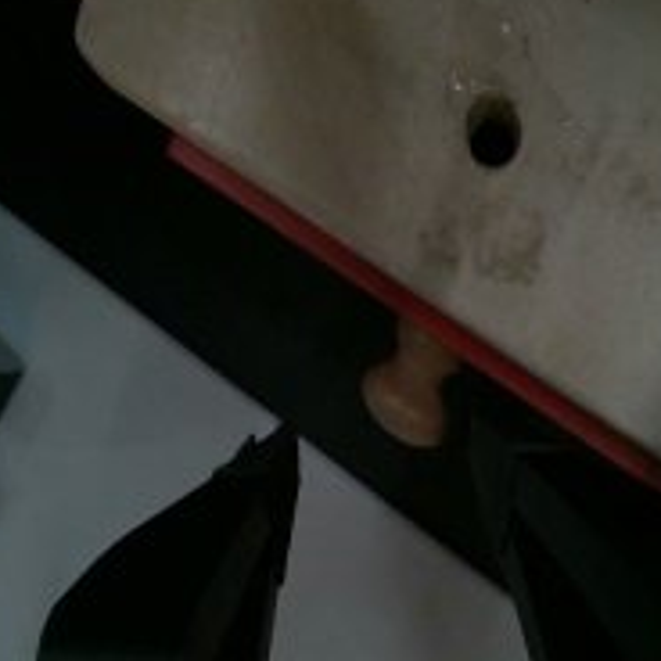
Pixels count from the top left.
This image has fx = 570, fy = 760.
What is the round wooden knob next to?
the long thin strip
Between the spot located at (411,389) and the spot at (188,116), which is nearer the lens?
spot at (188,116)
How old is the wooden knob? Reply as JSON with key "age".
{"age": "can't tell from the photo"}
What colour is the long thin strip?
The long thin strip is red.
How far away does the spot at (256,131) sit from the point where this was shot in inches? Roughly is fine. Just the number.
4
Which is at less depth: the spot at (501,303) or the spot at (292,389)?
spot at (501,303)
